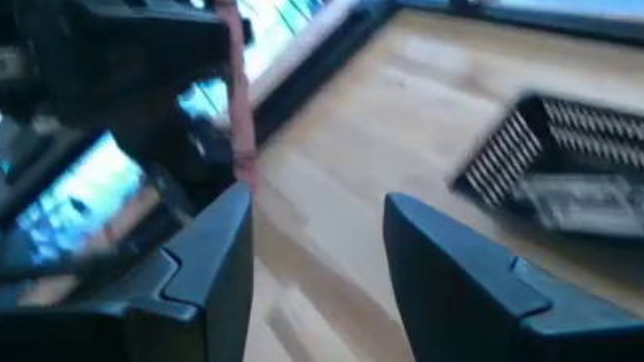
[request] From the tips of the fingers, how far forward along the approach axis is the black bin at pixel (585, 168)? No need to be exact.
[reply] 277 millimeters
[request] The gripper must shift which way to line up with the black bin, left or right?
[reply] right
